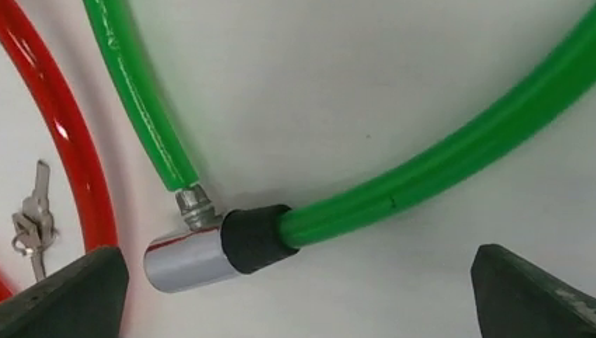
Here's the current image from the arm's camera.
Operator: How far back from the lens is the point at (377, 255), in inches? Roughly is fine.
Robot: 7 inches
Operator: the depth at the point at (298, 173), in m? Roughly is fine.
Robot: 0.19 meters
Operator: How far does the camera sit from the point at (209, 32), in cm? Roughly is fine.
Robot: 19 centimeters
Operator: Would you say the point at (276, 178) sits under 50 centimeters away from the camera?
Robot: yep
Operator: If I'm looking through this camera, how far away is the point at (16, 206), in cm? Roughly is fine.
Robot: 29 centimeters
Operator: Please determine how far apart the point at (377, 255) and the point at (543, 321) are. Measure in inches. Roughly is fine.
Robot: 3 inches
